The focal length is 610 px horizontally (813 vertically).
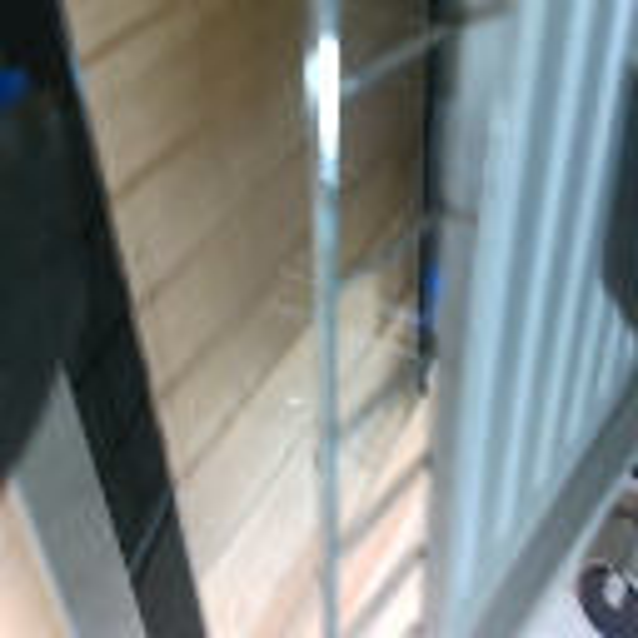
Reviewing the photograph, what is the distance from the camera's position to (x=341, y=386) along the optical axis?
25.8cm

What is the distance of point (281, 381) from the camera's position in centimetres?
22.1

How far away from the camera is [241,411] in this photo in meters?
0.206

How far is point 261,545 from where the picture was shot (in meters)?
0.236
